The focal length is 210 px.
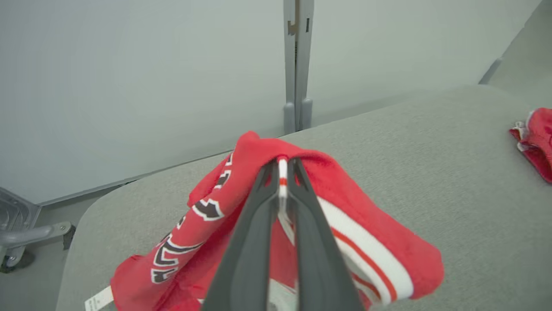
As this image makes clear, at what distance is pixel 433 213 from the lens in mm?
332

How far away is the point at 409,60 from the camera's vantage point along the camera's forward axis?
0.752m

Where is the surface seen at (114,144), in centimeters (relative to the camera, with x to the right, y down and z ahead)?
(-49.9, -1.3, 63.9)

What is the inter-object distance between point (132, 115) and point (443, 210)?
753mm

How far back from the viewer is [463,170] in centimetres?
38.2

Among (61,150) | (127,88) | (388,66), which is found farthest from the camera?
(388,66)

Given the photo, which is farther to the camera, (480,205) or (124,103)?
(124,103)

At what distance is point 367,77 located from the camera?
2.480 feet

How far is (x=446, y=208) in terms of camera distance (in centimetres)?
33.7

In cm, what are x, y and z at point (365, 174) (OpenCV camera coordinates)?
(16.5, 4.6, 38.5)

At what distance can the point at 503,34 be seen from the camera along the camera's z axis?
79.0cm

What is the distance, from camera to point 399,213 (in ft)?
1.096

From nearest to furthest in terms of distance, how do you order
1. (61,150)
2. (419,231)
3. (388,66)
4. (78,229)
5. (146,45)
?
(419,231), (78,229), (146,45), (61,150), (388,66)

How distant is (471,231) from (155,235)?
49.8 centimetres

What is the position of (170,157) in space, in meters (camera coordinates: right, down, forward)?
(-0.376, 0.031, 0.749)

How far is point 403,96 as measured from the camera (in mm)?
894

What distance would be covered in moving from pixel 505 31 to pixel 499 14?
0.127 m

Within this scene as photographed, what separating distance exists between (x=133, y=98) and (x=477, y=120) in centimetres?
85.8

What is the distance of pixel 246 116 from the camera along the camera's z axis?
2.352ft

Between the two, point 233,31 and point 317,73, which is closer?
point 233,31

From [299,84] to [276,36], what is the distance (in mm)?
183

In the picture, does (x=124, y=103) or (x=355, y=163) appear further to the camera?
(x=124, y=103)

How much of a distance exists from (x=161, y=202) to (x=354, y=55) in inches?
26.34
